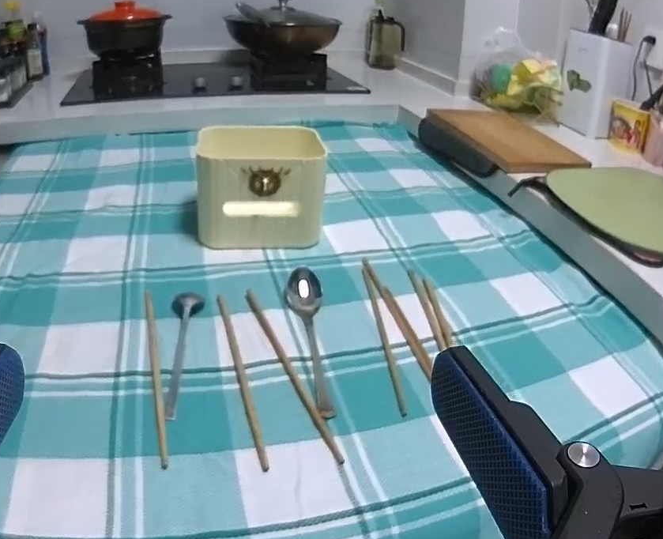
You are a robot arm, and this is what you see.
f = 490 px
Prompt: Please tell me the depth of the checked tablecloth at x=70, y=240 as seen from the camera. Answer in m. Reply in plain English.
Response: The distance from the camera to the checked tablecloth at x=70, y=240 is 0.589 m.

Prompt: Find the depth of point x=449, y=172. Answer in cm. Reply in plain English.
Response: Point x=449, y=172 lies at roughly 92.8 cm from the camera.

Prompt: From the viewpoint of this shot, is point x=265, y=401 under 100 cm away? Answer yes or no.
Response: Yes.

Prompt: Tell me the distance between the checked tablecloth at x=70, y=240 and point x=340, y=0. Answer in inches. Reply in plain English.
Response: Measured in 3D, the distance from the checked tablecloth at x=70, y=240 to point x=340, y=0 is 50.9 in.

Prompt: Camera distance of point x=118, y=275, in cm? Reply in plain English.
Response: Measured from the camera, point x=118, y=275 is 54.1 cm away.

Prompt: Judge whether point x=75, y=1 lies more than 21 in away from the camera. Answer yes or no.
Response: Yes.

